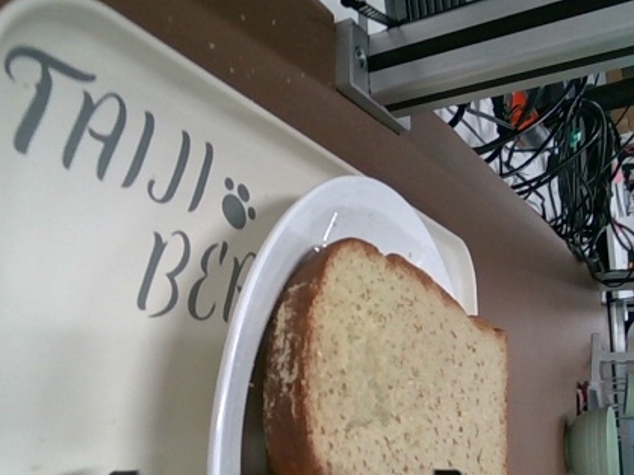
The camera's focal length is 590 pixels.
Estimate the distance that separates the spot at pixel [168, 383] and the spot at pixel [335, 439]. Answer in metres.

0.058 metres

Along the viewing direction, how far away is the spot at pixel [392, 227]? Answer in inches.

10.8 inches

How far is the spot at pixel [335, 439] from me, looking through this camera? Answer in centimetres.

18.2 centimetres

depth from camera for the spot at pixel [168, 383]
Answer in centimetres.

19.3 centimetres

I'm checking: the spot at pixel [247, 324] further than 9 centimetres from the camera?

Yep

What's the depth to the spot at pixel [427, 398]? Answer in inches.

8.8 inches

